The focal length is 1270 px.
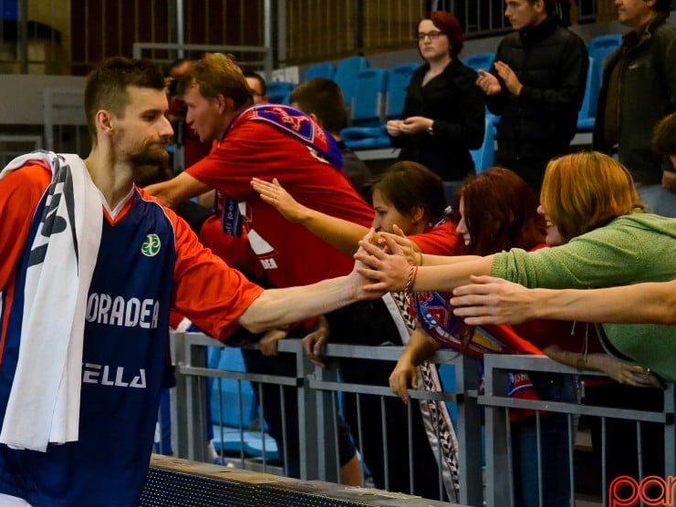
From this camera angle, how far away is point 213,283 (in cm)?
361

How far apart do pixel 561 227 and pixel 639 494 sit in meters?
0.83

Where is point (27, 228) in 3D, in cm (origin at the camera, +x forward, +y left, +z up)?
(326, 79, 6)

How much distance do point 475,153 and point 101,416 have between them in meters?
5.99

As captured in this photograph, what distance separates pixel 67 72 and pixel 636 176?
10.4 m

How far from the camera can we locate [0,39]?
1439cm

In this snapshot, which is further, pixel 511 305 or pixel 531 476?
pixel 531 476

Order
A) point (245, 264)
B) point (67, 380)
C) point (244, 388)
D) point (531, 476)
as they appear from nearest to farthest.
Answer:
point (67, 380)
point (531, 476)
point (245, 264)
point (244, 388)

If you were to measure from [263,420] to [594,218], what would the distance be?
6.57ft

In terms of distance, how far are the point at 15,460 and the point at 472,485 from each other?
61.8 inches

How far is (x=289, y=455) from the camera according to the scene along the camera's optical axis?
505 centimetres

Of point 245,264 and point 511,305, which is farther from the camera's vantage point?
point 245,264

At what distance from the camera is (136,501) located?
3396 mm

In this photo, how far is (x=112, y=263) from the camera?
340 centimetres

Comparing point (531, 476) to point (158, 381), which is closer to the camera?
point (158, 381)

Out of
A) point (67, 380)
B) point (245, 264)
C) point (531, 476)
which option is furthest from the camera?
point (245, 264)

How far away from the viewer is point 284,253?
505 centimetres

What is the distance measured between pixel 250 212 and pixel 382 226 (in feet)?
2.23

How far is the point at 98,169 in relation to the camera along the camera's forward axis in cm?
343

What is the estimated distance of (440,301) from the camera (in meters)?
4.20

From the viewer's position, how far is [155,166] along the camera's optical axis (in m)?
3.42

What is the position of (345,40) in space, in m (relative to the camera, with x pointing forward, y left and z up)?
(14.32, -0.08, 2.39)

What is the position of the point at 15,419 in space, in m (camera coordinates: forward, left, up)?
(3.13, 0.80, -0.41)
